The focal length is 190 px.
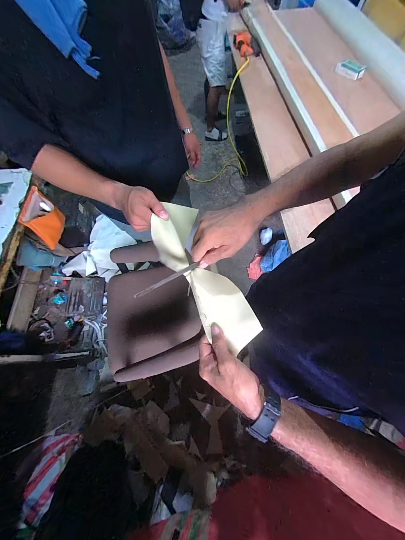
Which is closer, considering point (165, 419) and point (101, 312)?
point (165, 419)

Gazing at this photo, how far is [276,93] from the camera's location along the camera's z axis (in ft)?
3.641

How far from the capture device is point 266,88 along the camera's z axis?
1117mm

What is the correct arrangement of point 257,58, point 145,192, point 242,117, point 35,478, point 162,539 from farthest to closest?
point 242,117 → point 257,58 → point 35,478 → point 162,539 → point 145,192

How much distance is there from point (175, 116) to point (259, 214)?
68.3cm

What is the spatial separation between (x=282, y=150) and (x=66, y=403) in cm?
188.0

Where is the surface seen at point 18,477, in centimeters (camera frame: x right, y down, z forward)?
(-91.3, 102.9, 94.5)

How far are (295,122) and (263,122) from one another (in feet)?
0.638

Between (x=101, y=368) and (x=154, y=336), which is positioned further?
(x=101, y=368)

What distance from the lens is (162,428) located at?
1.112 meters

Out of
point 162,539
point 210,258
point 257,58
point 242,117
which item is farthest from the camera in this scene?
point 242,117

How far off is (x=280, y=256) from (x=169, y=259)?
3.804ft

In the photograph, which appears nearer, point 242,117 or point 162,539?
point 162,539

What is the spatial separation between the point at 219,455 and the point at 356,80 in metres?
2.350

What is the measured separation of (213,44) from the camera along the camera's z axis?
1.487m

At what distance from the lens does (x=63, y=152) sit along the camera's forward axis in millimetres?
414

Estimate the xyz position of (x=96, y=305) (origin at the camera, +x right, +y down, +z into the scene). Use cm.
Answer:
(-74.3, 25.0, 133.6)

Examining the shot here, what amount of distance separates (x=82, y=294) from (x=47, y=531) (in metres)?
1.135

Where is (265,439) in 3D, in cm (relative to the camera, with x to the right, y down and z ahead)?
(8.7, 23.4, 26.4)

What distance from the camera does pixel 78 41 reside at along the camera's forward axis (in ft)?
0.985

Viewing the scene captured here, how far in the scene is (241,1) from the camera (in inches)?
54.47

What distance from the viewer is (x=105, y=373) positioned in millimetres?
1233

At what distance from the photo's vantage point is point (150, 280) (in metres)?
0.920
